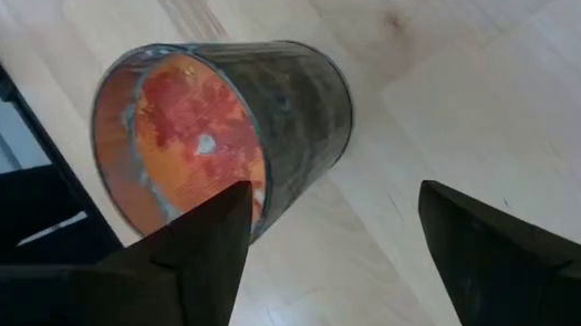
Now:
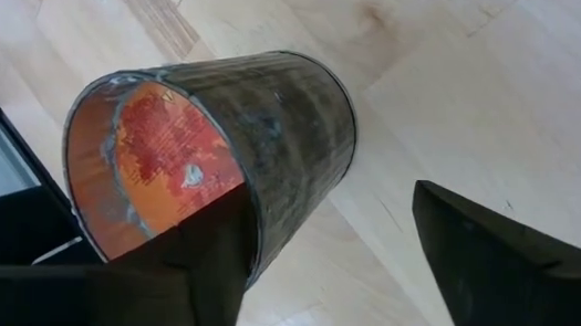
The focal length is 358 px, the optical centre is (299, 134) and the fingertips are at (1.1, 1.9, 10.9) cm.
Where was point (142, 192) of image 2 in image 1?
[156, 159]
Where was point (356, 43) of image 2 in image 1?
[376, 46]
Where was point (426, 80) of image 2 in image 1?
[438, 84]
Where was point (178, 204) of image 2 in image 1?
[189, 171]
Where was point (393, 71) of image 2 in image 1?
[408, 74]
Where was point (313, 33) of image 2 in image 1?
[336, 35]
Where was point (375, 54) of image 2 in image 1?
[393, 58]
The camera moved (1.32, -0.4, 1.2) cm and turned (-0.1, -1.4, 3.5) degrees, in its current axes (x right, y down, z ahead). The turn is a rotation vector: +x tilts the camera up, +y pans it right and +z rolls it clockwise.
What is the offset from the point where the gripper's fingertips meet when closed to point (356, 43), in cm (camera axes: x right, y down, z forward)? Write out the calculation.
Match in image 1: (376, 46)
Lens distortion: small
With the camera's turn undone = (376, 46) rotated by (0.1, 1.4, -3.5) degrees = (380, 40)
Disparity in x = 380 − 356 = 24 px
Pixels from centre = 380 − 299 = 81 px
Depth = (focal length × move right − pixels from centre × move ahead) / disparity = (358 × 1.32 − 81 × 1.2) / 24 = (472.56 − 97.2) / 24 = 375.36 / 24 = 15.6 cm
Right of the camera = (x − centre x) × depth / focal length = (356 − 299) × 15.6 / 358 = 2.5 cm
Down from the camera = (y − centre y) × depth / focal length = (43 − 134) × 15.6 / 358 = -4.0 cm
From the fingertips = (right, down, depth) − fingertips = (2.5, -4.0, 15.6) − (1.1, 1.9, 10.9) = (1.4, -5.9, 4.7) cm
If I closed now, would that point be between the fingertips? no
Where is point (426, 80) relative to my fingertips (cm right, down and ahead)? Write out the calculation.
Match in image 1: (438, 84)
Lens distortion: small
With the camera's turn undone = (438, 84) rotated by (0.1, 1.4, -3.5) degrees = (445, 74)
Disparity in x = 445 − 426 = 19 px
Pixels from centre = 445 − 299 = 146 px
Depth = (focal length × move right − pixels from centre × move ahead) / disparity = (358 × 1.32 − 146 × 1.2) / 19 = (472.56 − 175.2) / 19 = 297.36 / 19 = 15.7 cm
Right of the camera = (x − centre x) × depth / focal length = (426 − 299) × 15.7 / 358 = 5.6 cm
Down from the camera = (y − centre y) × depth / focal length = (80 − 134) × 15.7 / 358 = -2.4 cm
From the fingertips = (right, down, depth) − fingertips = (5.6, -2.4, 15.7) − (1.1, 1.9, 10.9) = (4.5, -4.3, 4.8) cm
If I closed now, would that point be between the fingertips? no
